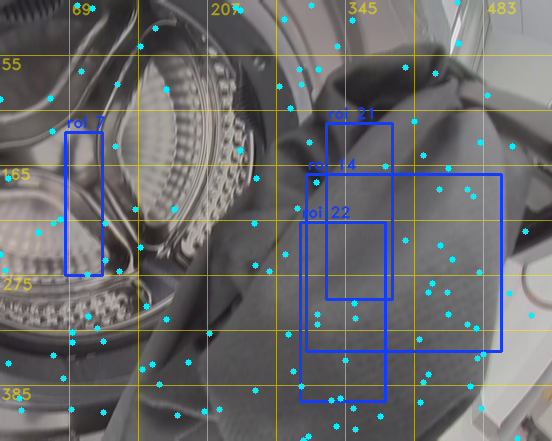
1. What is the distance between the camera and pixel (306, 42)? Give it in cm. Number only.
21.1
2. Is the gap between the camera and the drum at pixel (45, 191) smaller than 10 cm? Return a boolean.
False
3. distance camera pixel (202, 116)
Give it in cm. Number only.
48.9
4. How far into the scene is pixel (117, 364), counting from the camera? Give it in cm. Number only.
21.2
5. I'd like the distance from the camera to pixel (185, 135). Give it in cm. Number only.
49.4
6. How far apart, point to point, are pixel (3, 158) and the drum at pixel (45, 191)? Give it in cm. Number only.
7.7
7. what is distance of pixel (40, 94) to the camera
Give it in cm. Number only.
29.3
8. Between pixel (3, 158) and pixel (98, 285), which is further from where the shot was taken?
pixel (98, 285)
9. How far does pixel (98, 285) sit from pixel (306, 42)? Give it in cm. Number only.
46.9
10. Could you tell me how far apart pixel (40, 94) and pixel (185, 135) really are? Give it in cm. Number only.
24.5
